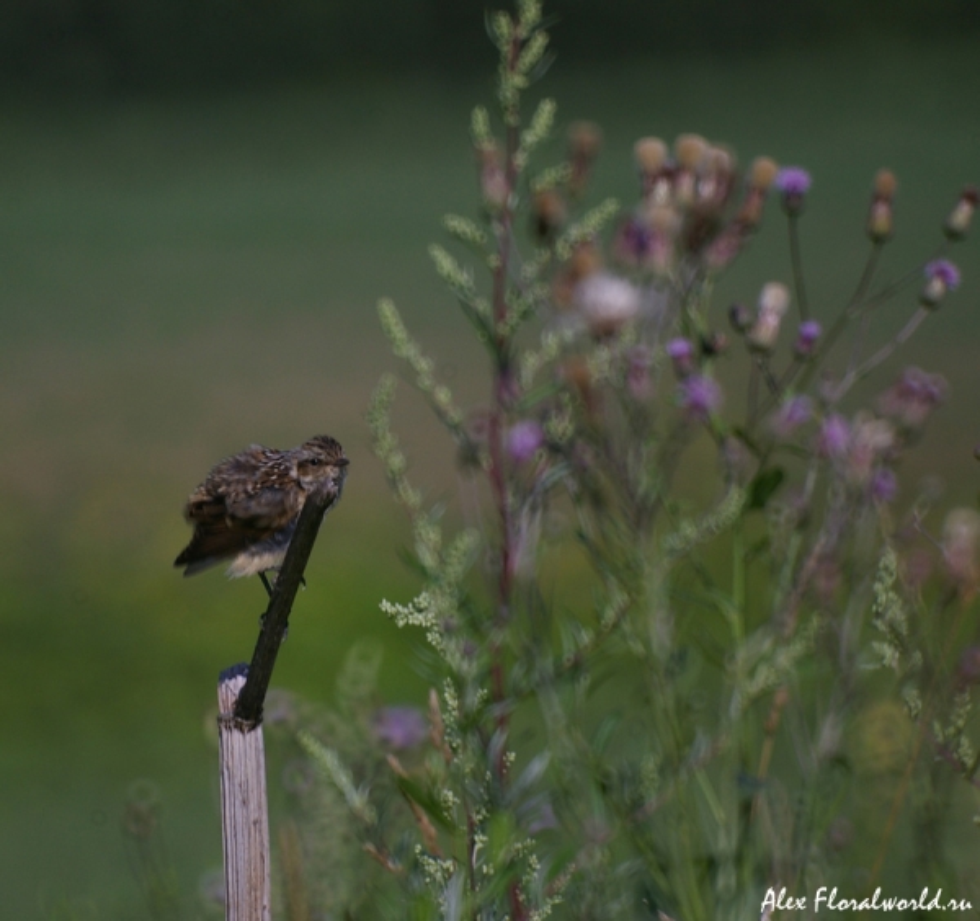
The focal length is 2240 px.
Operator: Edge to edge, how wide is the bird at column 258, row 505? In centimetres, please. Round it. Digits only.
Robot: 6
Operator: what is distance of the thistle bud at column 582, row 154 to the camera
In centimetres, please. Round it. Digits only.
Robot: 104
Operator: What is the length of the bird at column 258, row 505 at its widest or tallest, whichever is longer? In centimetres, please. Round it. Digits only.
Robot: 11
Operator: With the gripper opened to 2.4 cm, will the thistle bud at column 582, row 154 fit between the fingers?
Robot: Yes
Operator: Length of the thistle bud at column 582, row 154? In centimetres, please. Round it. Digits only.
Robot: 3
